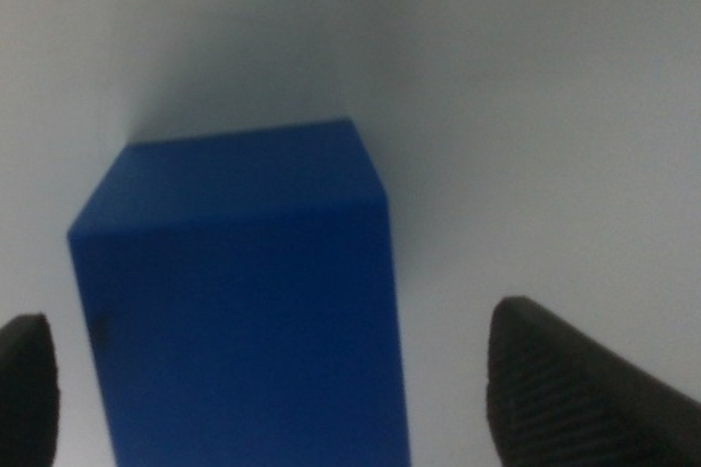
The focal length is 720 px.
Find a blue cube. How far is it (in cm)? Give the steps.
Location: (241, 290)
Opposite edges: (87, 318), (394, 291)
Span in pixels = √((394 - 87)² + (318 - 291)²) = 308 px
Real span ≈ 5.3 cm
Depth = focal length · real span / span in pixels = 720 · 5.3 / 308 = 12.4 cm
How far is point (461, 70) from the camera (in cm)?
16.2
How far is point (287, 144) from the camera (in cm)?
16.0
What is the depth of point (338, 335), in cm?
12.5
